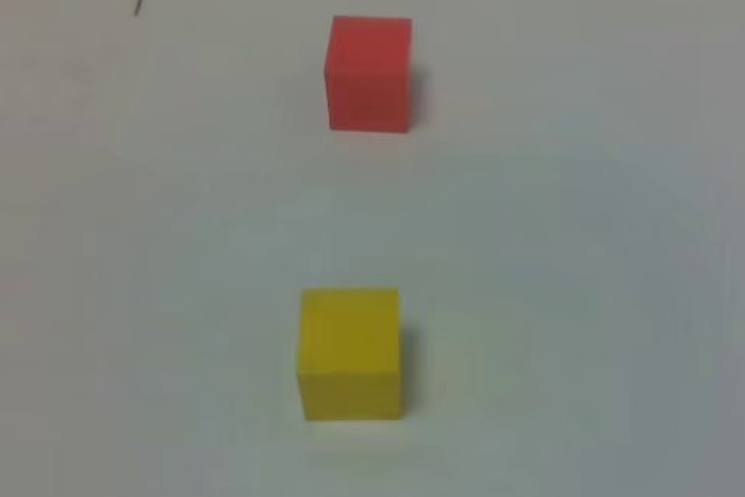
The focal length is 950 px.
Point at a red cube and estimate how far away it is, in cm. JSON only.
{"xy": [369, 72], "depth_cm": 45.2}
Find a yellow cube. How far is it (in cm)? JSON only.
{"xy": [350, 353], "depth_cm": 35.4}
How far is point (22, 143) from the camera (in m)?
0.47
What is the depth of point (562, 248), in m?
0.44
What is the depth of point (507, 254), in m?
0.44
